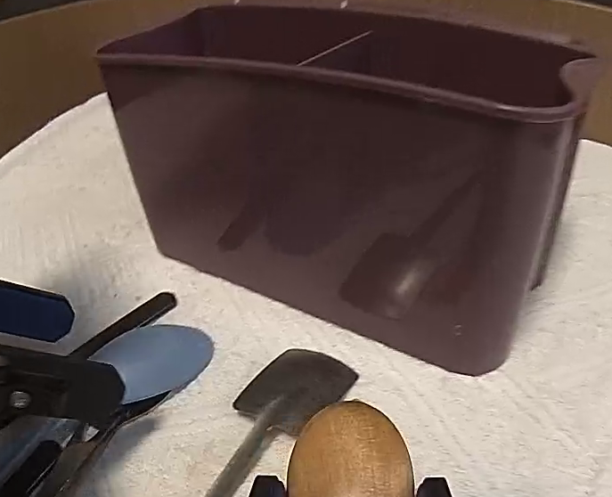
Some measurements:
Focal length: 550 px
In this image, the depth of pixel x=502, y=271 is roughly 15.8 centimeters.
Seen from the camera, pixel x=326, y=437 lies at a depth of 11.8 centimeters.
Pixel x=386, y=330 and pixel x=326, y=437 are 8.6 centimeters apart.
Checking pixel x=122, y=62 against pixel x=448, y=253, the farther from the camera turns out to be pixel x=122, y=62.
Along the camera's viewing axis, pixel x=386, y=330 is 19.9 centimeters out.
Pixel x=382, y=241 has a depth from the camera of 17.5 centimeters.
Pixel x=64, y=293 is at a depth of 25.4 centimeters.
